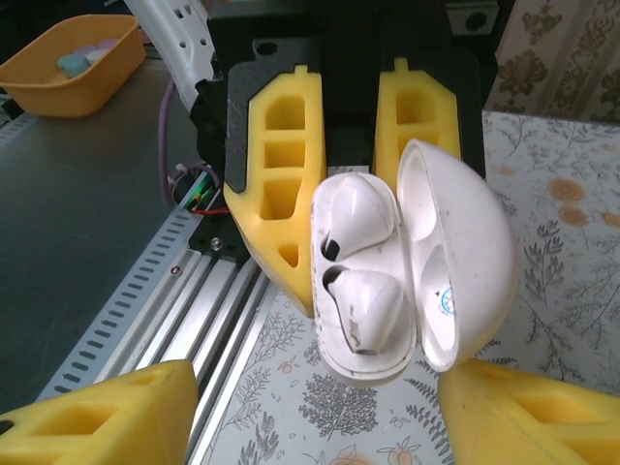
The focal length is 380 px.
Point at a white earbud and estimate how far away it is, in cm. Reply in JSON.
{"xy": [362, 213], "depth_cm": 7.9}
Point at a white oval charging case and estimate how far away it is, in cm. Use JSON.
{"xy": [449, 251], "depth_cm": 6.4}
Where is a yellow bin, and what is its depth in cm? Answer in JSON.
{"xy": [72, 94], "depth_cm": 56.7}
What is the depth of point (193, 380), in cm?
9.1
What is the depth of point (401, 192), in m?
0.088
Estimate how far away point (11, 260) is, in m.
0.427
